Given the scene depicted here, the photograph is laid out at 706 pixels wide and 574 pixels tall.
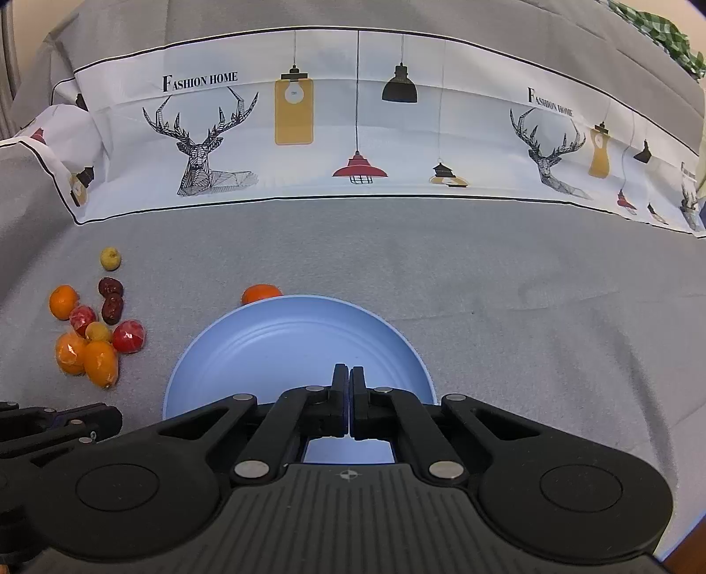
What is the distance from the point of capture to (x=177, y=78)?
0.40 m

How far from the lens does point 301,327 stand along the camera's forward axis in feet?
0.91

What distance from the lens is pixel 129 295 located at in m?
0.30

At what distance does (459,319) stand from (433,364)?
0.06 meters

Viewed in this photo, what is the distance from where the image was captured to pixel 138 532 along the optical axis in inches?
1.34

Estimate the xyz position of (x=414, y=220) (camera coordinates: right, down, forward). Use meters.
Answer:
(0.083, -0.097, 0.411)

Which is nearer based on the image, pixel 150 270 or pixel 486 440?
pixel 486 440

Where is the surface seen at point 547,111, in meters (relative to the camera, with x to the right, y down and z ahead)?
(0.370, -0.347, 0.464)

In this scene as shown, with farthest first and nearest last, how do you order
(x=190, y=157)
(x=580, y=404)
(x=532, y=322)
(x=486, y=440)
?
1. (x=190, y=157)
2. (x=532, y=322)
3. (x=580, y=404)
4. (x=486, y=440)

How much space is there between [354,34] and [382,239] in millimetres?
341

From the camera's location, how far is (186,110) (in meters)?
0.43

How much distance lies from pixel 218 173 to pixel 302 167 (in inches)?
5.26

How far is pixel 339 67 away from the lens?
0.43 meters

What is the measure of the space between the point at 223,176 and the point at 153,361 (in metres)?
0.31

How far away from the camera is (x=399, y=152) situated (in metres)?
0.50

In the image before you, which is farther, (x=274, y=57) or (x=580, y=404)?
(x=274, y=57)

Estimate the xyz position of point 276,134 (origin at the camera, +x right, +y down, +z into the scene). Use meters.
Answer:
(-0.118, -0.257, 0.472)

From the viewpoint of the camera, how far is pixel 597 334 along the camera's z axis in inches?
11.83

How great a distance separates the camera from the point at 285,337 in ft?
0.90

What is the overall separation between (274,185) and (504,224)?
33.3 cm

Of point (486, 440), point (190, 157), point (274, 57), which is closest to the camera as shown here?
point (486, 440)

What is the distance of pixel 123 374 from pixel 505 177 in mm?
616

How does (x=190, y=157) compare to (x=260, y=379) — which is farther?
(x=190, y=157)
